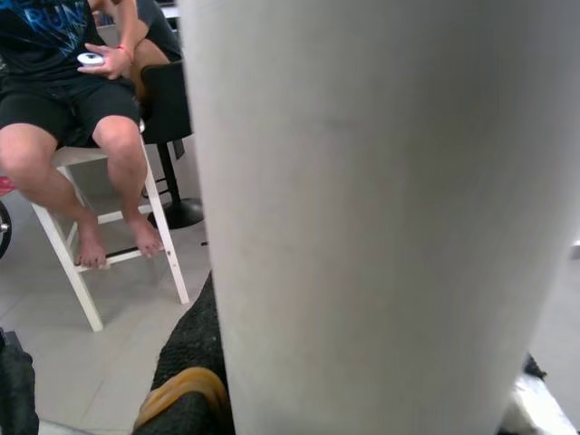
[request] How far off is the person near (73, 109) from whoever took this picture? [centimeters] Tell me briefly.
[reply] The person near (73, 109) has a depth from the camera of 97.9cm.
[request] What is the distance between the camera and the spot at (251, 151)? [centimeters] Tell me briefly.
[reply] Seen from the camera, the spot at (251, 151) lies at a depth of 4.4cm.
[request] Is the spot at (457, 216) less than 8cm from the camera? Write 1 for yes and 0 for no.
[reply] 1
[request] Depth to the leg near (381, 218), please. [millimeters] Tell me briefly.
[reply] The leg near (381, 218) appears at a camera distance of 41mm.
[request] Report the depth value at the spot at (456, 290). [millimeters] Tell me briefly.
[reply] The range from the camera to the spot at (456, 290) is 45mm.
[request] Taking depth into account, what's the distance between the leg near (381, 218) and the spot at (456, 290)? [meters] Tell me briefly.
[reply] The straight-line distance between the leg near (381, 218) and the spot at (456, 290) is 0.014m.
